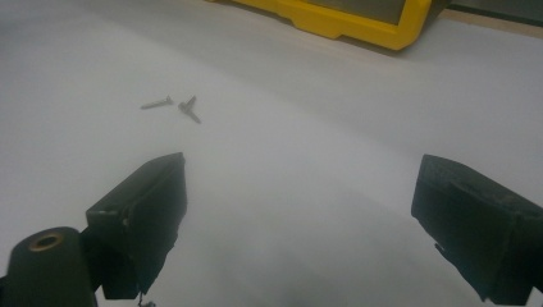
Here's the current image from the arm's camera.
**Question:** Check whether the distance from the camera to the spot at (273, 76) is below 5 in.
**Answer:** no

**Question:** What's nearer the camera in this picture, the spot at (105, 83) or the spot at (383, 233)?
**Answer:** spot at (383, 233)

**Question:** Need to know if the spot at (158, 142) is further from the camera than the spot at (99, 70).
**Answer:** no

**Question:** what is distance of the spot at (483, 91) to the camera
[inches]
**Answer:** 9

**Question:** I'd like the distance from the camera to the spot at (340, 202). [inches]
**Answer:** 6

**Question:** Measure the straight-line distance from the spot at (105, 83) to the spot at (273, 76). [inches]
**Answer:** 6

